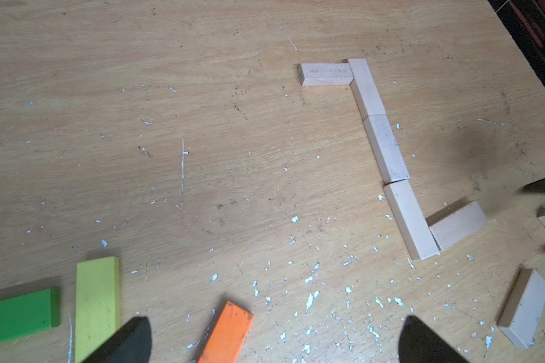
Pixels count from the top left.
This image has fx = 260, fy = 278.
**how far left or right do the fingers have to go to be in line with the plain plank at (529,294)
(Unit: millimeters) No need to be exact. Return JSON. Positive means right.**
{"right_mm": 318}

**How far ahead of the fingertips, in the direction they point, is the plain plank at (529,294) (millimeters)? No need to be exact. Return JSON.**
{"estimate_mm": 162}

